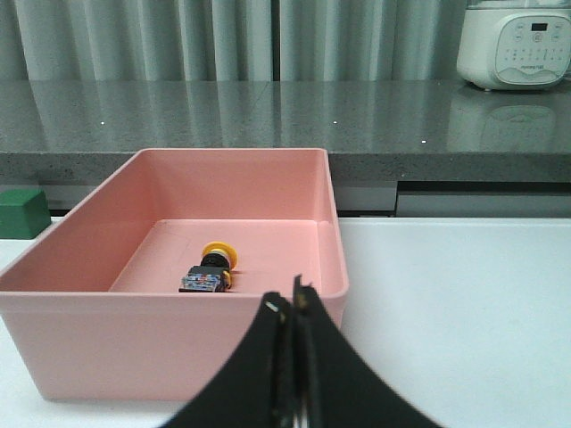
Find the pink bin and give the pixel.
(63,329)
